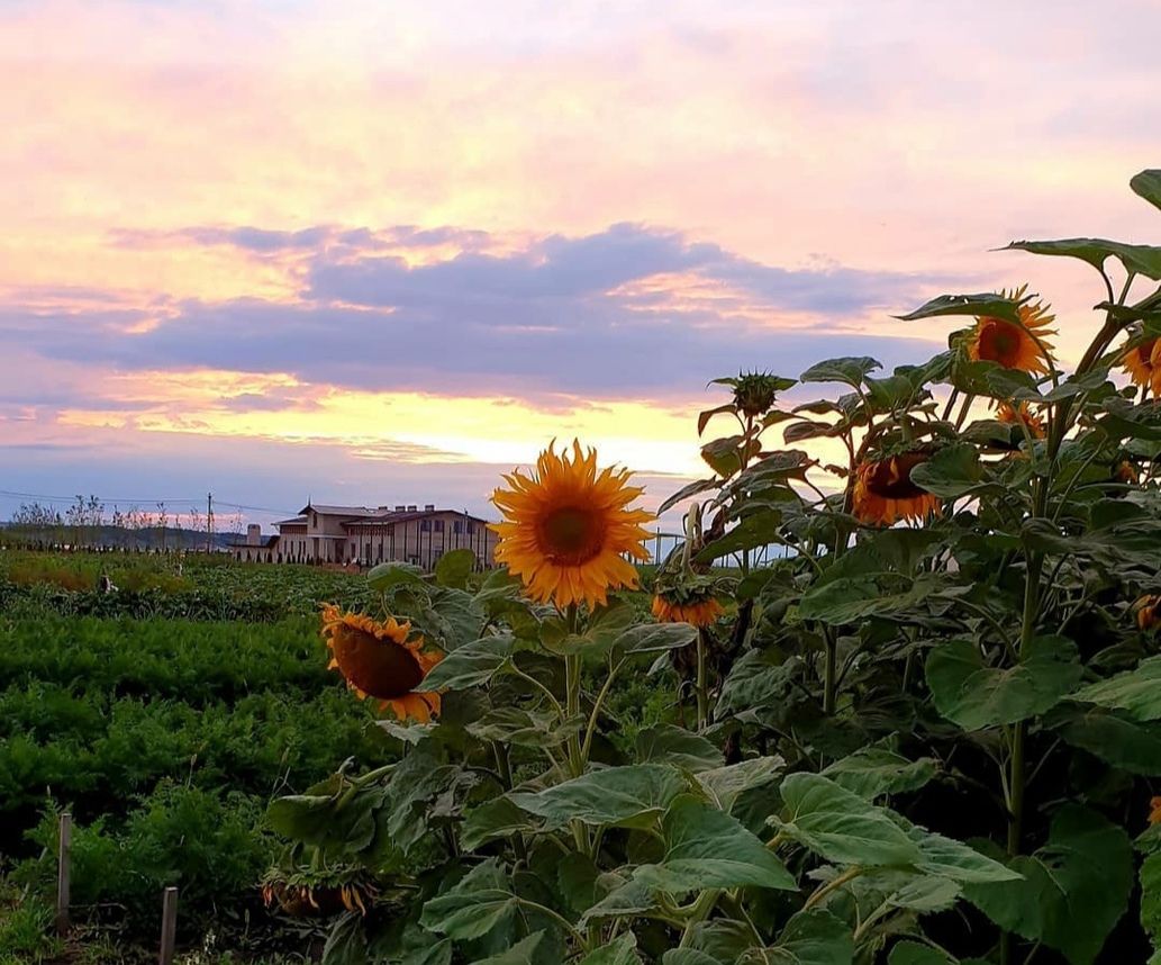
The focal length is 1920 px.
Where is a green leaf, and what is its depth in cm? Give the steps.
Pixel: (606, 796)
Opposite edges: (516, 803), (685, 785)
Size in pixels = √((685 - 516)² + (803 - 785)²) = 170 px
Physical size ≈ 26.8 cm
Distance = focal length · physical size / size in pixels = 1920 · 26.8 / 170 = 302.7 cm
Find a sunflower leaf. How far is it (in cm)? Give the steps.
Pixel: (966, 308)
Opposite edges: (895, 316), (1018, 306)
Size in pixels = √((1018 - 895)² + (316 - 306)²) = 123 px
Physical size ≈ 23.4 cm
Distance = focal length · physical size / size in pixels = 1920 · 23.4 / 123 = 365.3 cm
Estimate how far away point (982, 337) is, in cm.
417.2
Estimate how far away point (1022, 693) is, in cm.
348.2
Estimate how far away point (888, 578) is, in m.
3.797
